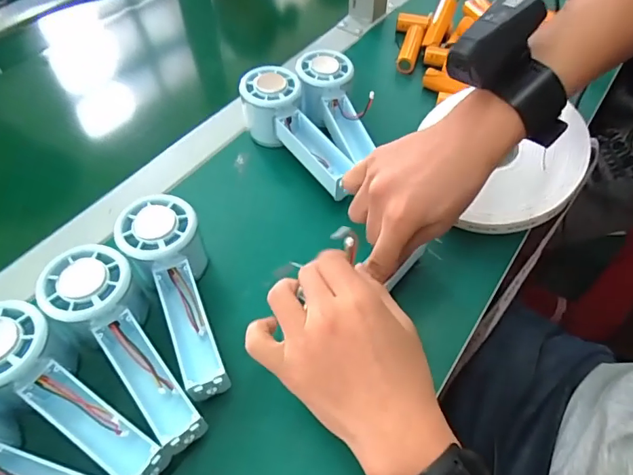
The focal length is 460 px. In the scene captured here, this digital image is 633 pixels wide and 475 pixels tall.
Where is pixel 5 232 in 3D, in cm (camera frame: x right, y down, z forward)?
(-67.8, -1.1, 106.9)

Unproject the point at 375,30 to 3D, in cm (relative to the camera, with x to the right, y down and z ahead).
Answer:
(7.7, -26.8, 59.3)

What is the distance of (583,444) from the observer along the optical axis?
0.342m

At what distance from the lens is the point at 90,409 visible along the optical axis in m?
0.306

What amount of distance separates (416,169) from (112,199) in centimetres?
27.9

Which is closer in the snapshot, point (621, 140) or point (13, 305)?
point (13, 305)

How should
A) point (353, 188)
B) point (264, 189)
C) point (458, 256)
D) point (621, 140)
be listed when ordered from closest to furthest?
1. point (353, 188)
2. point (458, 256)
3. point (264, 189)
4. point (621, 140)

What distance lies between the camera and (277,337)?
0.966ft

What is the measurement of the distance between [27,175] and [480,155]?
105.8 centimetres

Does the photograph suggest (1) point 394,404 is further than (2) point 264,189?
No

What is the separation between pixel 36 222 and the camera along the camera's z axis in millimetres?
1104

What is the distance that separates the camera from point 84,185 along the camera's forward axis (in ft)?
3.726

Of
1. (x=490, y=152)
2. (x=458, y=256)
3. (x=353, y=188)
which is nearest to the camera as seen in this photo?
(x=490, y=152)

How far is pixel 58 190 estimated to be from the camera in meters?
1.102

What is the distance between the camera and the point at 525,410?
405 mm

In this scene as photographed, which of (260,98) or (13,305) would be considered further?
(260,98)

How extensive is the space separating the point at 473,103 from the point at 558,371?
0.275 metres

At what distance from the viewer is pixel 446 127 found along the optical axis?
0.314m

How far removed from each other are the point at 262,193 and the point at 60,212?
85.1cm

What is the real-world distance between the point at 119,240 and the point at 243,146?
0.586ft

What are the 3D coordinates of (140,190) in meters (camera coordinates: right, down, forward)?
(-0.162, -0.044, 0.443)

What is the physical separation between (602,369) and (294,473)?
0.302 m

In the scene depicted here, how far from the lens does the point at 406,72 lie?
0.547 metres
